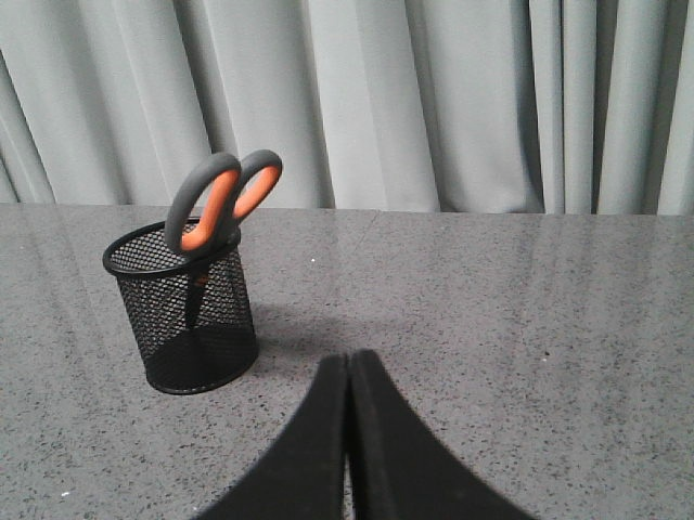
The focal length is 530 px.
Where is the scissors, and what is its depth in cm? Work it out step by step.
Position in the image: (228, 206)
Endpoints: (172, 249), (257, 151)
Size in pixels = √((257 − 172)² + (249 − 151)²) = 130 px
True size ≈ 7.6 cm
Distance = focal length × true size ÷ size in pixels = 530 × 7.6 ÷ 130 = 31.0 cm
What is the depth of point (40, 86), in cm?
71.5
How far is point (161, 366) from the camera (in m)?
0.359
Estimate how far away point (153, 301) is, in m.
0.333
